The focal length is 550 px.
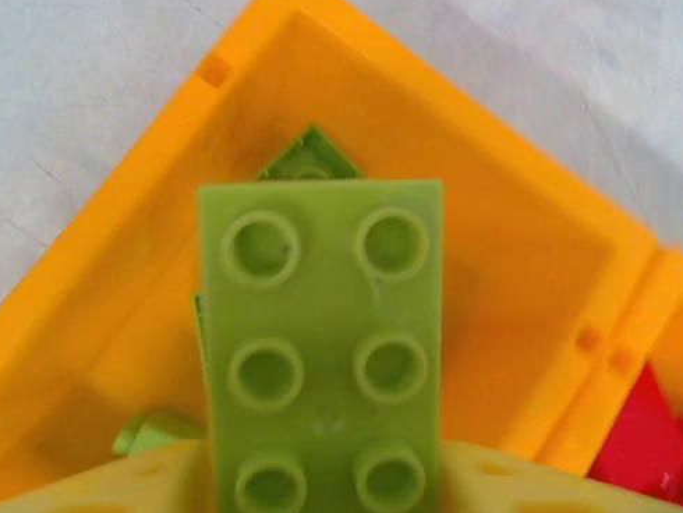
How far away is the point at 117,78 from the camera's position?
0.653ft

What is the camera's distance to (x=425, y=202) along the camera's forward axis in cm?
7.2

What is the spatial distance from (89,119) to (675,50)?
0.249 m

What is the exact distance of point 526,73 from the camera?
232mm

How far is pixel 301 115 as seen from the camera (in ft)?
0.581

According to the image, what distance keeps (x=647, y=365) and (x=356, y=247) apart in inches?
6.28

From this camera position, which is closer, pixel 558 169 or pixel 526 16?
pixel 558 169

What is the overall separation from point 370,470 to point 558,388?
0.076 metres

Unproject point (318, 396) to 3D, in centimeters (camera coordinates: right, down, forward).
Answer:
(-0.3, 1.9, 7.3)

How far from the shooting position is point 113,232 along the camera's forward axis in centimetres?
11.8

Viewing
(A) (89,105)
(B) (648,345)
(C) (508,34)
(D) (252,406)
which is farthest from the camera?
(C) (508,34)

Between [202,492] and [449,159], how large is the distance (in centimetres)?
10.5

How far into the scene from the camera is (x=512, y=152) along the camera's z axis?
13.9 cm

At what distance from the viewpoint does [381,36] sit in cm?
13.5

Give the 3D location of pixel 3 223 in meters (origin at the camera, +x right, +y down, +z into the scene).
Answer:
(-0.119, -0.012, 0.186)

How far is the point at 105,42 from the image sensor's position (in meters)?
0.200

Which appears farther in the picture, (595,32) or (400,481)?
(595,32)
